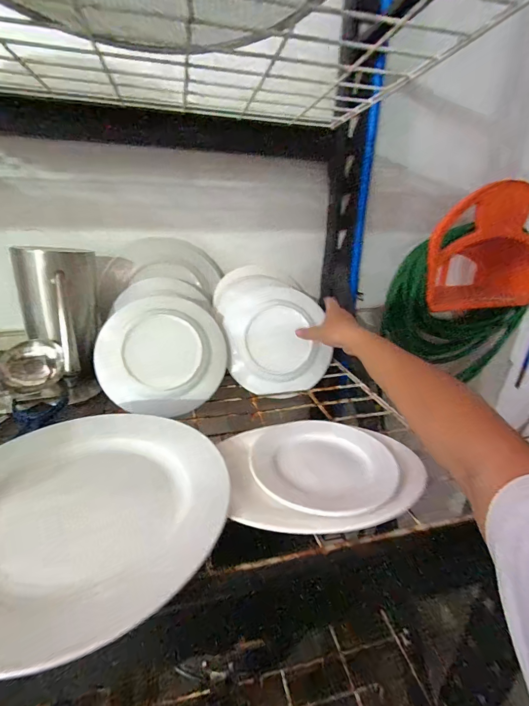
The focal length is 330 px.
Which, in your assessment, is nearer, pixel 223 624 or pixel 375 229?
pixel 223 624

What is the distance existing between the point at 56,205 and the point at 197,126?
34.8 centimetres

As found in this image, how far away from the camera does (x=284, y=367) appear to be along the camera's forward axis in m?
0.592

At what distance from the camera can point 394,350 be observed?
39.8 centimetres

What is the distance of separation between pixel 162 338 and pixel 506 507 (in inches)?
18.05

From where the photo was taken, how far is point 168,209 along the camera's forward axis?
0.810 meters

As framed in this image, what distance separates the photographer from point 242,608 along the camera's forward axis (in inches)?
22.33

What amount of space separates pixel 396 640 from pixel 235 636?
0.849ft

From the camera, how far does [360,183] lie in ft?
2.367

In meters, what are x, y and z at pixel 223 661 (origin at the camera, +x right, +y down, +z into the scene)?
(-0.063, 0.472, 0.511)

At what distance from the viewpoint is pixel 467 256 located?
3.055ft

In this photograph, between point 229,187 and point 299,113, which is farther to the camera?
point 229,187

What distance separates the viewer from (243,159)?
0.770 m

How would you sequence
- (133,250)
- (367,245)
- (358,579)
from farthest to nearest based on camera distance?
(367,245) → (133,250) → (358,579)

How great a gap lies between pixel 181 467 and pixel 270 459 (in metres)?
0.094

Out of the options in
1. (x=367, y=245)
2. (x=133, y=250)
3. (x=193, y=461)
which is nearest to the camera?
(x=193, y=461)

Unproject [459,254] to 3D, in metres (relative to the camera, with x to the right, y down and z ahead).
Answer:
(0.540, -0.271, 0.924)

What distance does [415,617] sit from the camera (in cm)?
53.8

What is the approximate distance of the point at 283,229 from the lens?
2.704 feet

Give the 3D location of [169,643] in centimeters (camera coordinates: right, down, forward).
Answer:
(-14.6, 44.2, 50.9)

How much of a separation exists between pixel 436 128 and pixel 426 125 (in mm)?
26

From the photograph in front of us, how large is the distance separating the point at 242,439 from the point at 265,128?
0.674 metres
